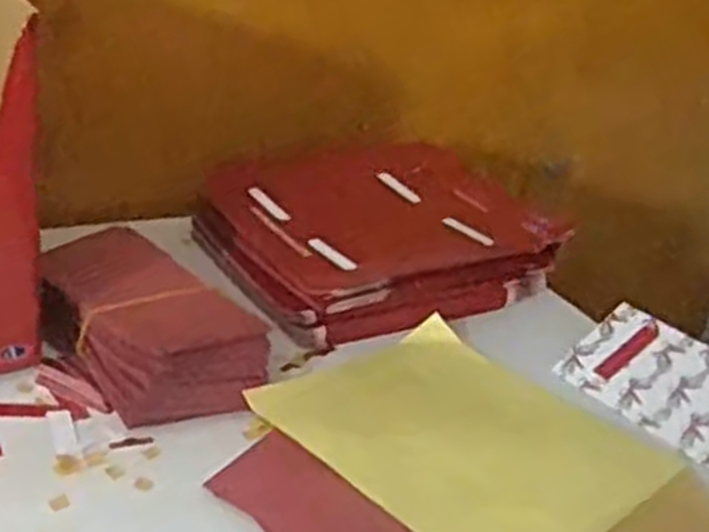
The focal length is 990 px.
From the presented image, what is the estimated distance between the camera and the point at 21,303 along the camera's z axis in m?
0.632

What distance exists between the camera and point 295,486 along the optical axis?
0.592 metres

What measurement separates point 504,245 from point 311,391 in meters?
0.252

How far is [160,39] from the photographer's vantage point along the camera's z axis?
35.43 inches

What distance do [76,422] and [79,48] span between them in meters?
0.366

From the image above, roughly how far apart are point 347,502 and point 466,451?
10.8 centimetres

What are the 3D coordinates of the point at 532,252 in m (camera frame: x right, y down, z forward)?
(0.145, -0.011, 0.833)

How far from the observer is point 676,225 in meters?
1.548

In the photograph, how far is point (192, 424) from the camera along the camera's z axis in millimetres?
637

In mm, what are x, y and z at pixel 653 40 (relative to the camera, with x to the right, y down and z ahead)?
(414, -313, 1432)

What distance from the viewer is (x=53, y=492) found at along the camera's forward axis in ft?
1.856

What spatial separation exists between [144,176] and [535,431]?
17.71 inches

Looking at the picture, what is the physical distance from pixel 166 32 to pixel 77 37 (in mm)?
99

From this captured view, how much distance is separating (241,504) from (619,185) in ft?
3.658

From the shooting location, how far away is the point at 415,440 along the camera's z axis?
2.143 feet

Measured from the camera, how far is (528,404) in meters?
0.730

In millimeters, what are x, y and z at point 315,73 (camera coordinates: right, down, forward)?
(-40, -188, 981)

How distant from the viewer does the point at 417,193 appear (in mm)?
908
